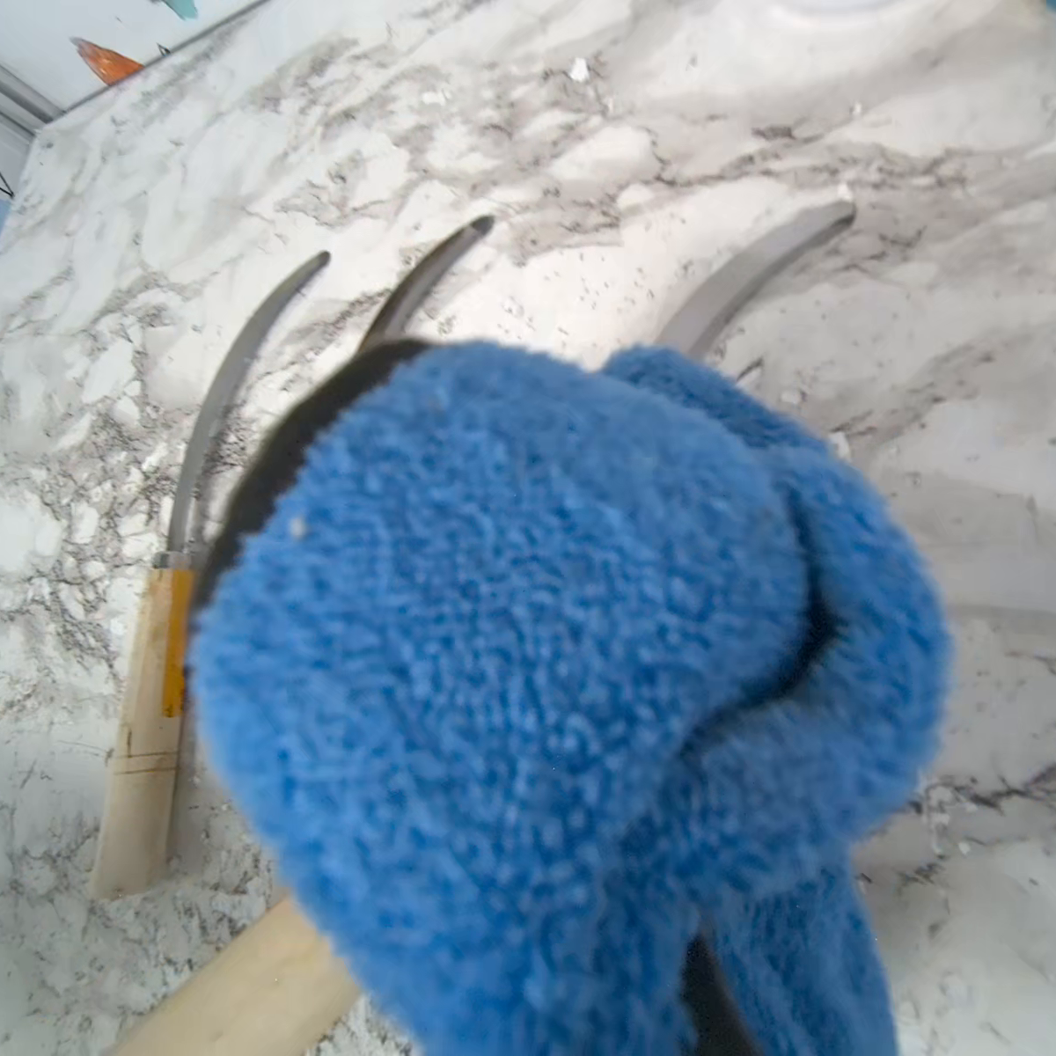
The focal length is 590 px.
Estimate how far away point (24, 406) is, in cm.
42.4
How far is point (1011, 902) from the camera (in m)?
0.133
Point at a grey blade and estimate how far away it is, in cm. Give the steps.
Pixel: (247, 342)
Endpoints: (168, 526), (296, 269)
Size in the image = sqrt((296 - 168)**2 + (526 - 269)**2) = 287 px
Real size ~ 13.9 cm
Distance = focal length * real size / size in the image = 590 * 13.9 / 287 = 28.6 cm
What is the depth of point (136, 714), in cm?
25.3
